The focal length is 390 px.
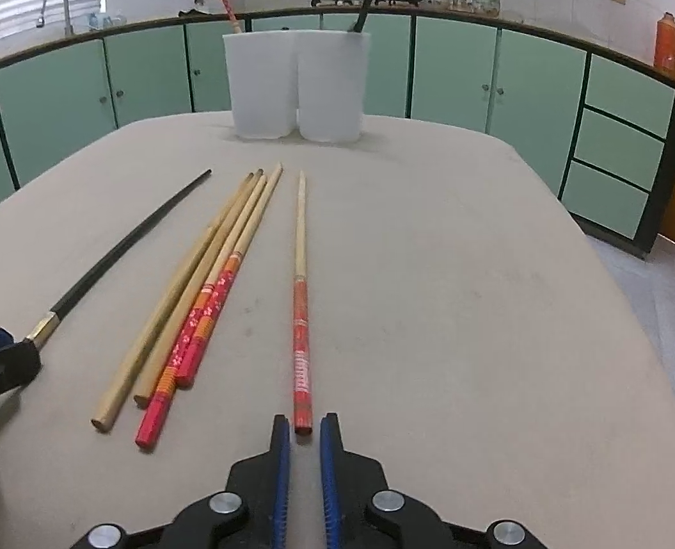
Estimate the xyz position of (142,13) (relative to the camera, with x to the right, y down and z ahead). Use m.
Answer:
(-1.066, -1.571, 1.707)

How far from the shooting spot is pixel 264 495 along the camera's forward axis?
0.08 meters

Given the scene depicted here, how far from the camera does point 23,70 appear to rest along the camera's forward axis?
0.95 metres

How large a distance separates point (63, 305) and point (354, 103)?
0.33m

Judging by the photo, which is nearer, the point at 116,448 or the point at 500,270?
the point at 116,448

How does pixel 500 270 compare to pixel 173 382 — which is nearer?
pixel 173 382

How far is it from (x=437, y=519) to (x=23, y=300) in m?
0.23

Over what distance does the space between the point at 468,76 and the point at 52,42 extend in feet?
5.42

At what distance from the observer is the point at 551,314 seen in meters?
0.18

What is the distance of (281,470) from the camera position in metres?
0.09

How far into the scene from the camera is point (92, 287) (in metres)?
0.19

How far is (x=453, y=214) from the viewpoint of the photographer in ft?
0.88

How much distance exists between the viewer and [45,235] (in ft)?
0.79

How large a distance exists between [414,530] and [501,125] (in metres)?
1.70

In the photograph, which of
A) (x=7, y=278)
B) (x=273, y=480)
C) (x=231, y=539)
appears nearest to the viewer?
(x=231, y=539)

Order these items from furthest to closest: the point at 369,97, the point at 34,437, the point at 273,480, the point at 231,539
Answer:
the point at 369,97 → the point at 34,437 → the point at 273,480 → the point at 231,539

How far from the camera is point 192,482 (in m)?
0.10

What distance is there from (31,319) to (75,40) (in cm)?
157.3

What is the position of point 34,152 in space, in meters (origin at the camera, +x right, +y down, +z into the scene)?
(-1.140, -0.523, 1.132)

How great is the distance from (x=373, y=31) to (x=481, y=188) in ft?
5.24

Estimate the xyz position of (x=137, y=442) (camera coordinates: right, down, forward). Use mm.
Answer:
(-66, 55, 110)

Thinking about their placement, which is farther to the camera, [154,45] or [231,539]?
[154,45]

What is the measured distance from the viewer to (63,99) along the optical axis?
1147 millimetres
